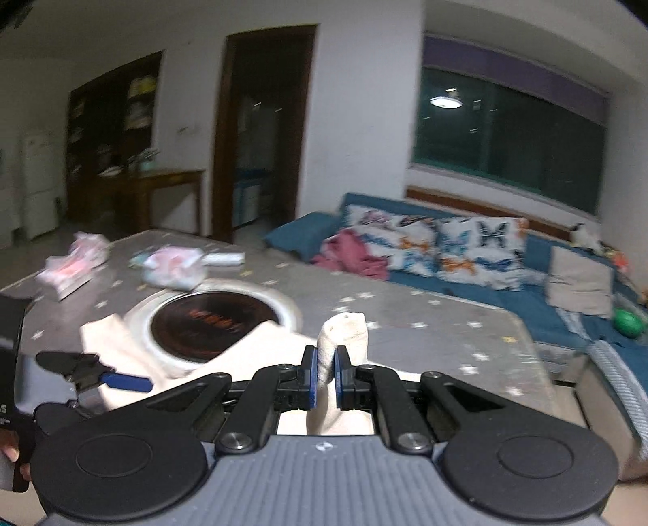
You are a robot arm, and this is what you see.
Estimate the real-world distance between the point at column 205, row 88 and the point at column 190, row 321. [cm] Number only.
260

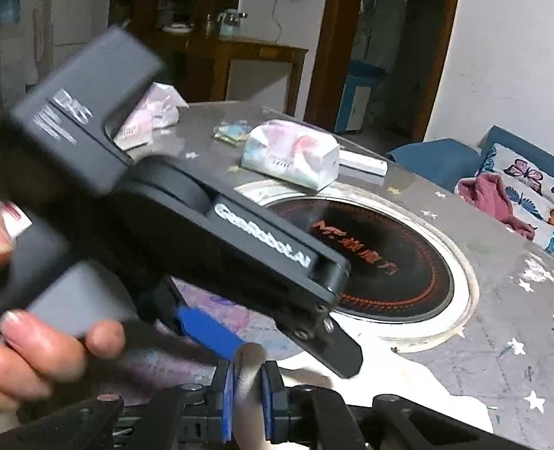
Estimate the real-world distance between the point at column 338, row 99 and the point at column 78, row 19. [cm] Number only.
314

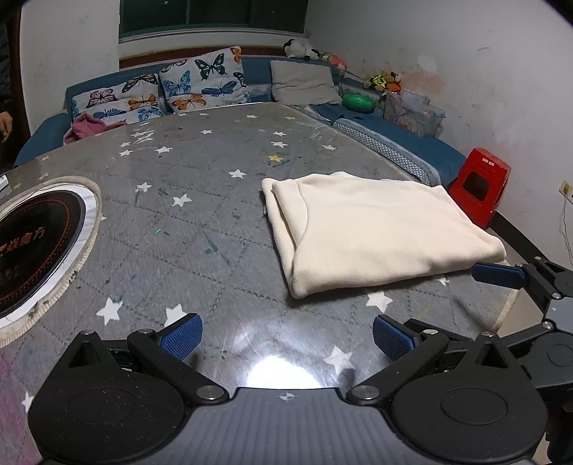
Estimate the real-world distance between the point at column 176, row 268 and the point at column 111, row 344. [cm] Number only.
14

